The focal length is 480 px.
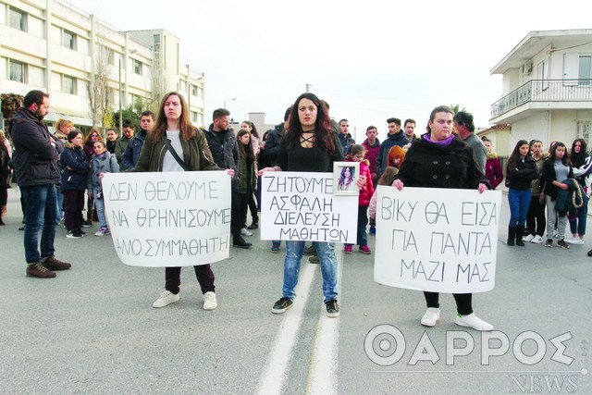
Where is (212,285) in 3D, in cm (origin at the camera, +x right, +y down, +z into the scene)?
(-81, 85, 468)

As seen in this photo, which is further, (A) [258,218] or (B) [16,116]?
(A) [258,218]

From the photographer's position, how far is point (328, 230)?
14.3ft

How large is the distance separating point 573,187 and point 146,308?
24.1ft

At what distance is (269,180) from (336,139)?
28.4 inches

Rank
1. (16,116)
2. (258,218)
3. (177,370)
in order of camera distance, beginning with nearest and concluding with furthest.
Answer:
(177,370) < (16,116) < (258,218)

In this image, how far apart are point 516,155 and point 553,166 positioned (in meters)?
0.73

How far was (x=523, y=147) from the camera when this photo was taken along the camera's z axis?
838cm

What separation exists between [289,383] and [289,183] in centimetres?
187

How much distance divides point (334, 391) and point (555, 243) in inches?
278

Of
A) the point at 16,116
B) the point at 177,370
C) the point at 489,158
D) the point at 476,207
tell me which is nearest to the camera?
the point at 177,370

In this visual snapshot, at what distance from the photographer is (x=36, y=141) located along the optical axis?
18.0 ft

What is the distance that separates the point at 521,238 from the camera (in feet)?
27.3

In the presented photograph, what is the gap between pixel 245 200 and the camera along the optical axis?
8.48 m

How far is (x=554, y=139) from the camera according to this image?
2877cm

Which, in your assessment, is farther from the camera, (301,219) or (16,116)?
(16,116)

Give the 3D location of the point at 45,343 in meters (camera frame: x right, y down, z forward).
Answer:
(-1.91, 1.12, 3.68)

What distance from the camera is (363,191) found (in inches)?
290

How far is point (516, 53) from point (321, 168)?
31036 millimetres

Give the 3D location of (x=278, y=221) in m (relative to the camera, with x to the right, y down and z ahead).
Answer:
(-0.16, 0.22, 4.45)

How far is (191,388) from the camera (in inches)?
117

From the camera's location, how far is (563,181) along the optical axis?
8.37 m

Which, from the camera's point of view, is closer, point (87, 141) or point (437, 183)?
point (437, 183)
